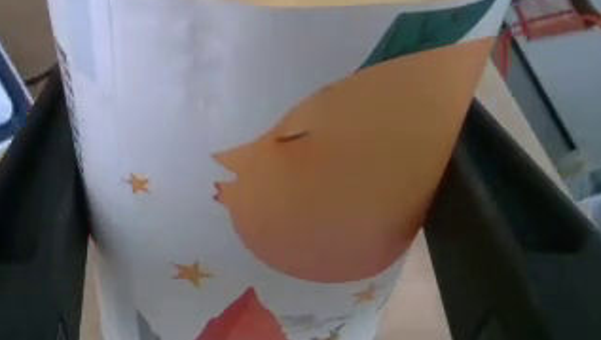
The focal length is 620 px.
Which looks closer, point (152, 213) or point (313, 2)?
point (313, 2)

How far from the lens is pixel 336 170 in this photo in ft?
0.27

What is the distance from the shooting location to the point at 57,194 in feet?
0.28

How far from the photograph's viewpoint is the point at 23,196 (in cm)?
8.4

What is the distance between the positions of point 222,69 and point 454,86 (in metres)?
0.03

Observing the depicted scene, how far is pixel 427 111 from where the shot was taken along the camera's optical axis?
81 millimetres

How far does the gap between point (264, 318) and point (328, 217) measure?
0.03m

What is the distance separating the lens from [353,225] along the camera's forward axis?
91mm

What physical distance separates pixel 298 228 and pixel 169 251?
19 mm

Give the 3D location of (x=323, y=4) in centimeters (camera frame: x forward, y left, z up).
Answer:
(6.4, -0.2, 1.7)

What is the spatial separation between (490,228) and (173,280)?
0.04 m

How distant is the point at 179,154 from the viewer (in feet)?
0.25

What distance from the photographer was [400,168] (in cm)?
8.6

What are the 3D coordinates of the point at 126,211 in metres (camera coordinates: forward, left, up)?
(0.087, 0.025, -0.006)

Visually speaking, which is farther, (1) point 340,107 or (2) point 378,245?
(2) point 378,245

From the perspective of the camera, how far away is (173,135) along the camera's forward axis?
2.94 inches

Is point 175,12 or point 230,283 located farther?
point 230,283

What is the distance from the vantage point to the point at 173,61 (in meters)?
0.07

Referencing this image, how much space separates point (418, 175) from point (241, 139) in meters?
0.03

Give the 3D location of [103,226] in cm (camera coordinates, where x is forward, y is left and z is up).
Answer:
(9.4, 3.1, -0.9)

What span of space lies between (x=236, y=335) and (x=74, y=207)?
0.112 ft
